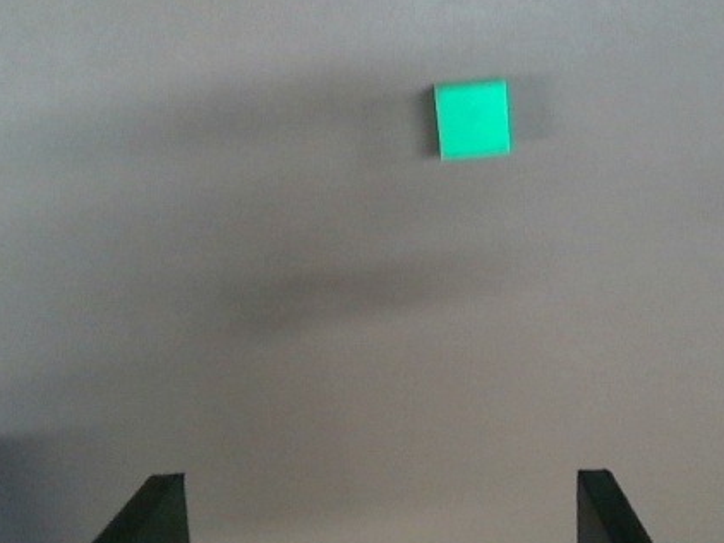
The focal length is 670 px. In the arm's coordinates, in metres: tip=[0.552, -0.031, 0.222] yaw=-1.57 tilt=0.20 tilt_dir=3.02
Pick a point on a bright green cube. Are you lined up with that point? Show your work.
Bright green cube: at (474, 112)
Spot straight below the gripper: (411, 224)
Error right in the picture ≈ 0.034 m
Error up in the picture ≈ 0.066 m
Picture right, in the arm's axes = (cos(yaw), sin(yaw)) = (cos(-1.57), sin(-1.57)) = (0.001, -1.000)
Picture up, in the arm's axes = (-sin(yaw), cos(yaw)) = (1.000, 0.001)
Move = error right × picture right + error up × picture up = 0.034 × (0.001, -1.000) + 0.066 × (1.000, 0.001) = (0.066, -0.034) m
Goal = tip + move = (0.552, -0.031) + (0.066, -0.034) = (0.618, -0.065) m
Length of the move = √(0.066² + (-0.034)²) = 0.074 m
Lined up (within 0.02 m)? 0.074 ≥ 0.02, so no
